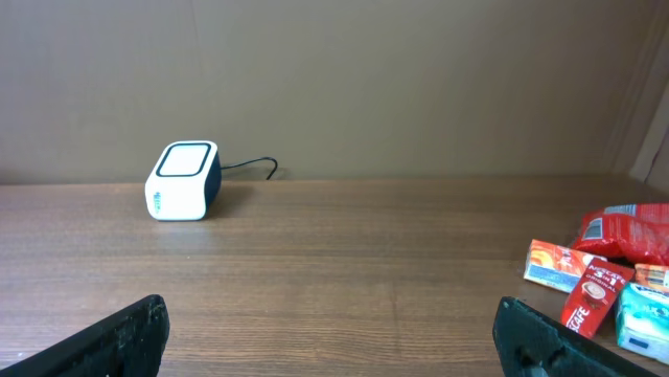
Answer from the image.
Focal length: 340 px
<question>In order to align with the red stick packet at (604, 278), should the arm translate left or right?</question>
<answer>right</answer>
<question>From the camera, how far is the red stick packet at (604, 278) in millimetres? Leave out the unit.</question>
<answer>328</answer>
